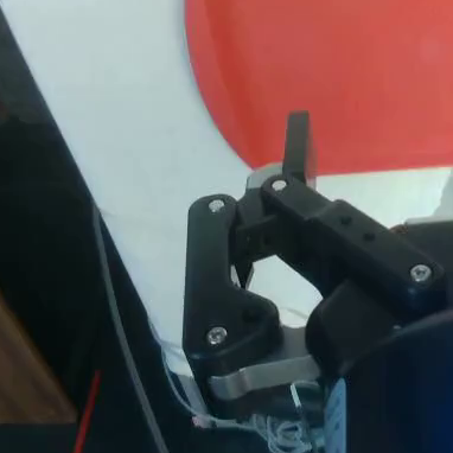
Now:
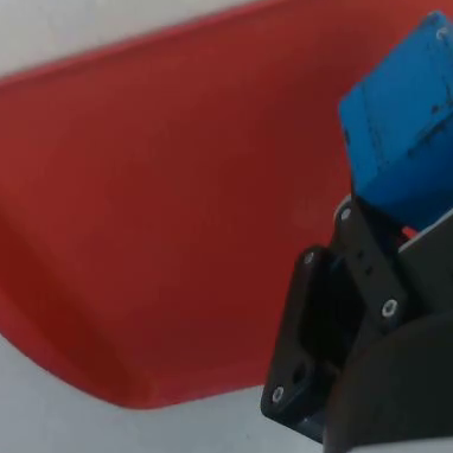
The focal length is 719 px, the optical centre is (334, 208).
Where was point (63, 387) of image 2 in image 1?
[211, 154]
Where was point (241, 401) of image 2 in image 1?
[331, 188]
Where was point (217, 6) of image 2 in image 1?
out of view
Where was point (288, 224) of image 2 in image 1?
[412, 56]
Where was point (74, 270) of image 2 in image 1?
[256, 64]
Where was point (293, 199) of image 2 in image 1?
[422, 38]
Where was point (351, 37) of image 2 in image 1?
out of view
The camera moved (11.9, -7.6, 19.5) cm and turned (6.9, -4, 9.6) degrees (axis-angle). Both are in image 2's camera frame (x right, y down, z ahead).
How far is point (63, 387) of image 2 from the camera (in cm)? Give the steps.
In image 1: (211, 154)
Lens distortion: small
Without the rotation = (211, 154) rotated by (-6.9, 4, -9.6) degrees = (262, 257)
Parallax in x = 262 - 63 = 199 px
Pixels from centre = 262 - 334 = -72 px
Depth = (focal length * move right - pixels from centre * move ahead) / parallax = (719 * 11.9 - (-72) * 19.5) / 199 = (8556.1 - (-1404)) / 199 = 9960.1 / 199 = 50.1 cm
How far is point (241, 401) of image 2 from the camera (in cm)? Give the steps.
In image 1: (331, 188)
Lens distortion: small
Without the rotation = (331, 188) rotated by (-6.9, 4, -9.6) degrees = (385, 271)
Parallax in x = 385 - 241 = 144 px
Pixels from centre = 385 - 334 = 51 px
Depth = (focal length * move right - pixels from centre * move ahead) / parallax = (719 * 11.9 - 51 * 19.5) / 144 = (8556.1 - 994.5) / 144 = 7561.6 / 144 = 52.5 cm
